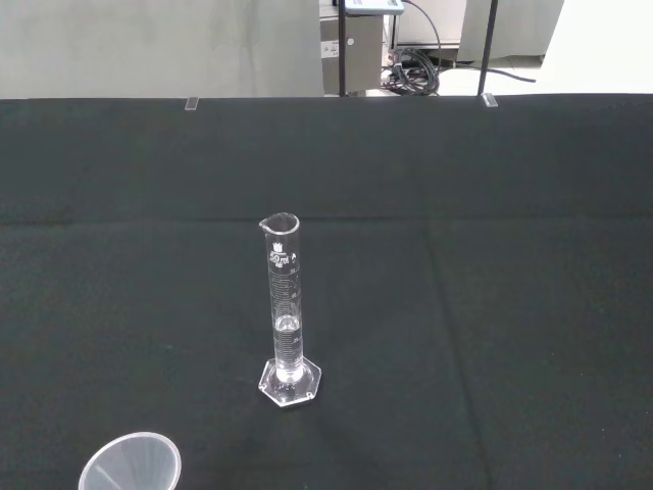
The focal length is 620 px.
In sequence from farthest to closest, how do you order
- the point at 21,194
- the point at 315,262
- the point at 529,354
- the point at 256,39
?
1. the point at 256,39
2. the point at 21,194
3. the point at 315,262
4. the point at 529,354

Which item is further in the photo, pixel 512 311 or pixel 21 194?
pixel 21 194

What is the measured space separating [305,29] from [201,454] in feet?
5.464

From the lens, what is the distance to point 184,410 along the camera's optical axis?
581 mm

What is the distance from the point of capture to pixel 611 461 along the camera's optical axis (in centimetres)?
54.8

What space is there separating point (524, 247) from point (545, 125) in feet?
1.030

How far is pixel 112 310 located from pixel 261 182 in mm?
283

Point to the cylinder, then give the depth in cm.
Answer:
(284, 306), 52.8 cm

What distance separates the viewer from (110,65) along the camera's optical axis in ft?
6.225

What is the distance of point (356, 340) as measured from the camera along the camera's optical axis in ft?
2.126

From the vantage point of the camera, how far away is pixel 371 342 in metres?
0.646

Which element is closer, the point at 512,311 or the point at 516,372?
the point at 516,372

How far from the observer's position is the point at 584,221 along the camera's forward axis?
806 mm

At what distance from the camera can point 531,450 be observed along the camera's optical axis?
0.556 meters

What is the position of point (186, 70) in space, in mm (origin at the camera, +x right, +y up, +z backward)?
(-446, 548, -1957)

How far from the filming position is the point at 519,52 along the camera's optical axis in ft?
7.313

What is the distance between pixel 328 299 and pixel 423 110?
1.517 ft

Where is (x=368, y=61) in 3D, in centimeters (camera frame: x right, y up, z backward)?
(13.8, 64.5, -218.3)
